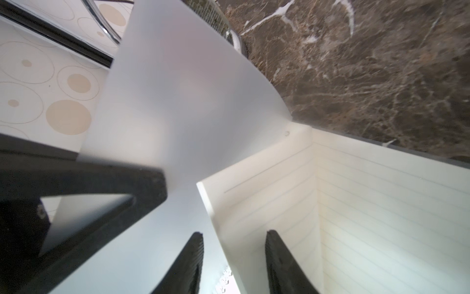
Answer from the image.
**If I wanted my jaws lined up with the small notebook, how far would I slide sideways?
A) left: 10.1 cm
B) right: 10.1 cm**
B)

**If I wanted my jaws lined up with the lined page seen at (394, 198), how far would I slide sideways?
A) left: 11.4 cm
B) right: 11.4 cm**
B)

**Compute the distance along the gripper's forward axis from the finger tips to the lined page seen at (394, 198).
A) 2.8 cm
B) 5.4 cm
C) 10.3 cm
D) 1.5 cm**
A)

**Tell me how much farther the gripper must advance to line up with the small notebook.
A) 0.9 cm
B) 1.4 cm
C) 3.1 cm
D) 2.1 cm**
C)

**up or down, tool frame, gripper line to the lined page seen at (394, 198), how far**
up: 0.4 cm

